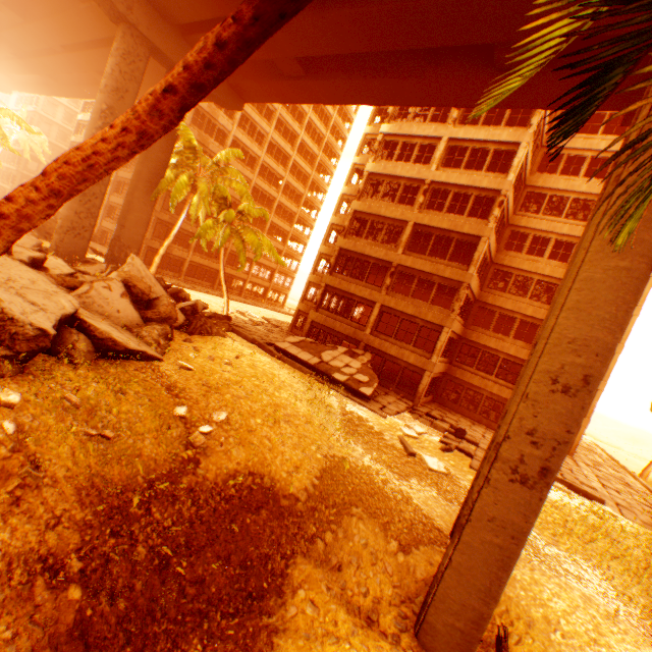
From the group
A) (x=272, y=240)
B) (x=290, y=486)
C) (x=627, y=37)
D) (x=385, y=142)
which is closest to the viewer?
(x=627, y=37)

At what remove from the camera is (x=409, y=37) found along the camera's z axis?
44.2 feet

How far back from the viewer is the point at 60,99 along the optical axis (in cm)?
5106

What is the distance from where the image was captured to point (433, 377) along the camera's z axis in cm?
2252

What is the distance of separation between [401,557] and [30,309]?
418 inches

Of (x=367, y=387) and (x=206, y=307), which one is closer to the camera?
(x=206, y=307)

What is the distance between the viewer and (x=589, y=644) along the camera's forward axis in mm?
7848

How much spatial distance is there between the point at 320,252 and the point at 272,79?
572 inches

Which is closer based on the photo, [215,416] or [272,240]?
[215,416]

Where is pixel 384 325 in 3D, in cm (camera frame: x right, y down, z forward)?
(689, -6, 3834)

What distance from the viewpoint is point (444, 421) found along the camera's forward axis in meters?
20.2

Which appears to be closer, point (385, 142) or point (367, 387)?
point (367, 387)

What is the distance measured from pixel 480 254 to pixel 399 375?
30.1ft

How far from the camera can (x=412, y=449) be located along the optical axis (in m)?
14.0

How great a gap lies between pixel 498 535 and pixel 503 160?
2393cm

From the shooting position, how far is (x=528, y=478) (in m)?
6.57

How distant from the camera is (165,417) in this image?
787 cm

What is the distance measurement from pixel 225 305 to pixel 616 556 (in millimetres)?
23286

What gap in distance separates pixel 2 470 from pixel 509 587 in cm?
1185

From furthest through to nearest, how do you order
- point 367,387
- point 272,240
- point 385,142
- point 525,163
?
point 272,240, point 385,142, point 525,163, point 367,387

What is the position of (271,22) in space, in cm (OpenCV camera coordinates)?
(-42, -234, 252)

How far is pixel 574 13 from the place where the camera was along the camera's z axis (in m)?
10.4

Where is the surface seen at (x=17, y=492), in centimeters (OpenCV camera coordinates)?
(-457, 247, 484)
